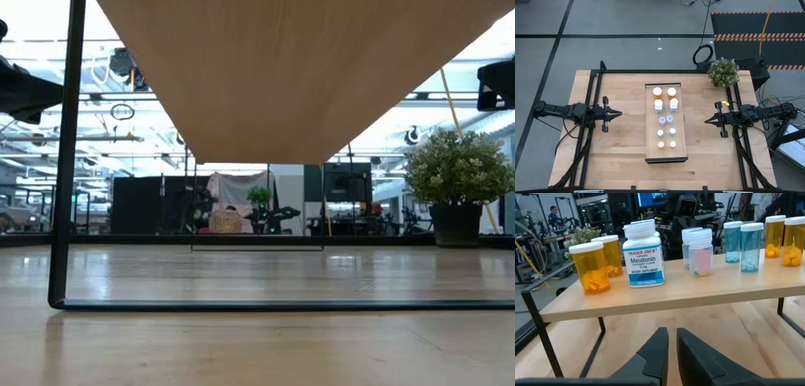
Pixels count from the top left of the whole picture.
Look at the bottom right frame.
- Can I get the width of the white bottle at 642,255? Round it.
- 0.05 m.
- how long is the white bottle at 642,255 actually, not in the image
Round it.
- 0.08 m.
